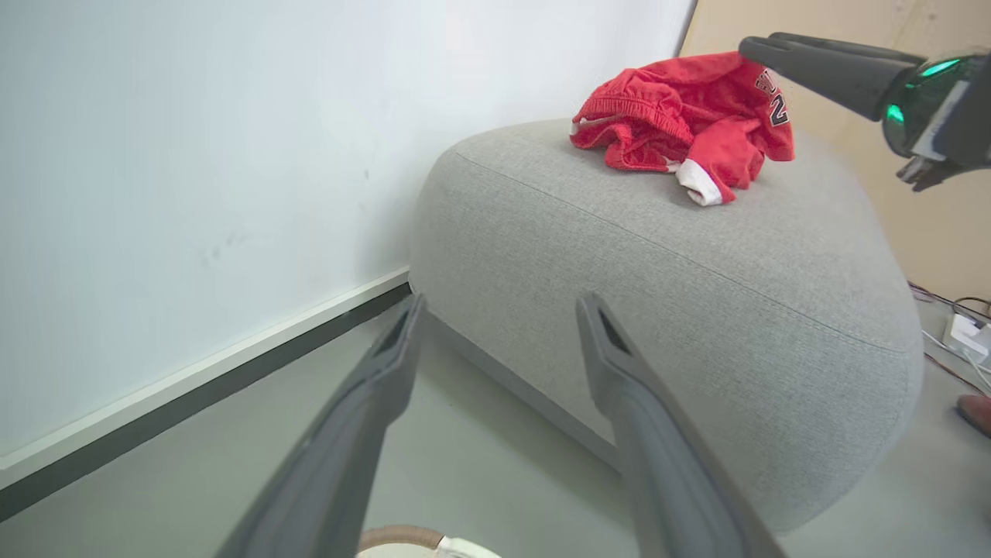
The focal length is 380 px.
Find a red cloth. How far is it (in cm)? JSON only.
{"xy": [693, 109], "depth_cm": 40.6}
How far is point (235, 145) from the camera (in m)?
0.36
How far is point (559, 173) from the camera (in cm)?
41.0
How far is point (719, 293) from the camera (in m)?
0.32
